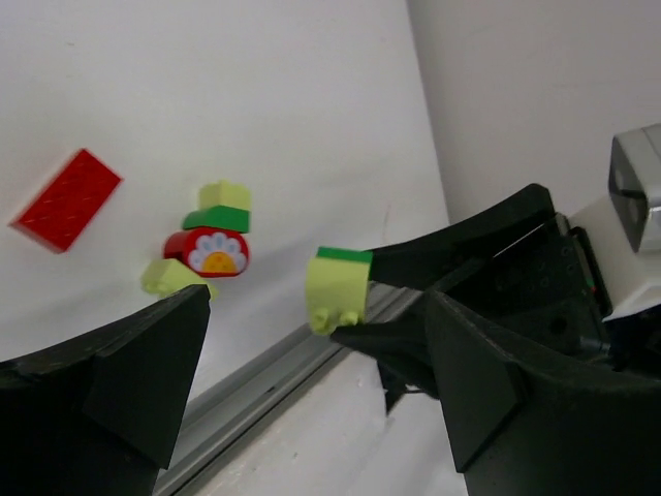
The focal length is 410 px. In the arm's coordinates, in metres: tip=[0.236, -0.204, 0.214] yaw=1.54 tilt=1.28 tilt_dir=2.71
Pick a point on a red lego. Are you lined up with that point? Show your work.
Red lego: at (67, 204)
Where the gripper would land if lowered straight down: (84, 310)
Error right in the picture ≈ -0.026 m
Error up in the picture ≈ 0.064 m
Picture right, in the arm's axes = (cos(yaw), sin(yaw)) = (cos(1.54), sin(1.54)) = (0.031, 1.000)
Picture up, in the arm's axes = (-sin(yaw), cos(yaw)) = (-1.000, 0.031)
Move = error right × picture right + error up × picture up = -0.026 × (0.031, 1.000) + 0.064 × (-1.000, 0.031) = (-0.065, -0.024) m
New position = tip + move = (0.236, -0.204) + (-0.065, -0.024) = (0.171, -0.228) m
Length of the move = √((-0.065)² + (-0.024)²) = 0.069 m
Lined up (within 0.02 m)? 0.069 ≥ 0.02, so no
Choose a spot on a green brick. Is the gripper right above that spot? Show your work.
Green brick: at (221, 217)
Where the gripper would land if lowered straight down: (84, 310)
Error right in the picture ≈ 0.081 m
Error up in the picture ≈ 0.079 m
Picture right, in the arm's axes = (cos(yaw), sin(yaw)) = (cos(1.54), sin(1.54)) = (0.031, 1.000)
Picture up, in the arm's axes = (-sin(yaw), cos(yaw)) = (-1.000, 0.031)
Move = error right × picture right + error up × picture up = 0.081 × (0.031, 1.000) + 0.079 × (-1.000, 0.031) = (-0.076, 0.083) m
New position = tip + move = (0.236, -0.204) + (-0.076, 0.083) = (0.160, -0.121) m
Length of the move = √((-0.076)² + 0.083²) = 0.113 m
Lined up (within 0.02 m)? 0.113 ≥ 0.02, so no
